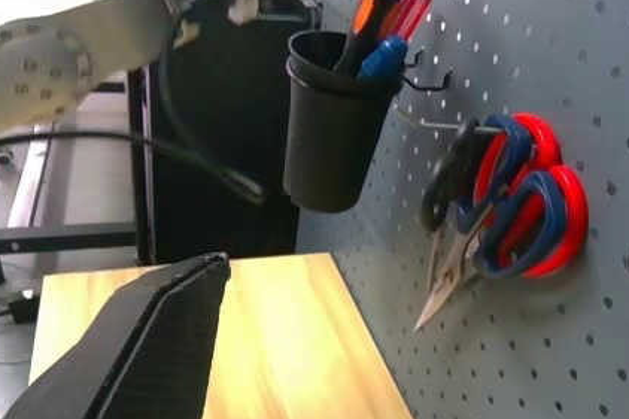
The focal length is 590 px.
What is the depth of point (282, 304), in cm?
58.4
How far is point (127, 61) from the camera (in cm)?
30.3
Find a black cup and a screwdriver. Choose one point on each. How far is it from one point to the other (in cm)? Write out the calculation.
Black cup: at (337, 111), depth ≈ 39.8 cm
Screwdriver: at (377, 9), depth ≈ 37.4 cm
Gap across the image ≈ 6.7 cm
Depth gap = 39.8 − 37.4 = 2.4 cm
Straight-line distance = √(gap across the image² + depth gap²) = √(6.7² + 2.4²) = 7.1 cm
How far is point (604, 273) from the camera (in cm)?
27.3
